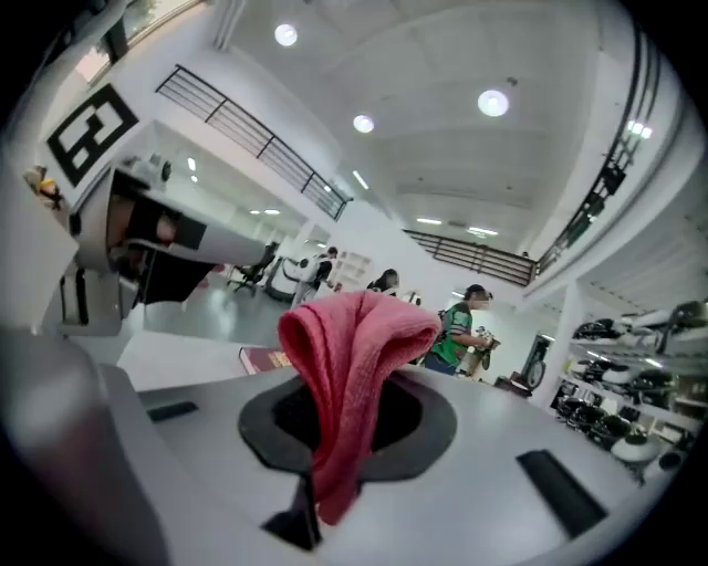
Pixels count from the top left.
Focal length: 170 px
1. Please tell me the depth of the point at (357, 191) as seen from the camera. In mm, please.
5416 millimeters
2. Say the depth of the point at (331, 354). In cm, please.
7.3 centimeters
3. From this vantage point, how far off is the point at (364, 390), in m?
0.069 meters
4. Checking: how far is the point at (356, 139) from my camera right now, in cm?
442.7 centimeters
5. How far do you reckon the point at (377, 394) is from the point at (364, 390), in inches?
0.3 inches
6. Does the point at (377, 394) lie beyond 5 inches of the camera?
nope
